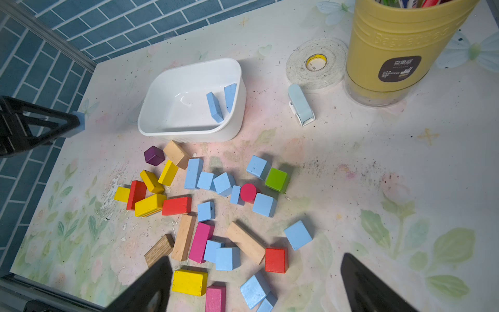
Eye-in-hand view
The bare-wood block at column 162, row 249 would end up on which side, right or left, if the picture were turned through 360°?
[a] left
[b] right

a

If a marble started at the bare-wood block at column 162, row 249 and rolled straight toward the left edge of the photo, would it cross the photo's centre line?
[a] no
[b] yes

a

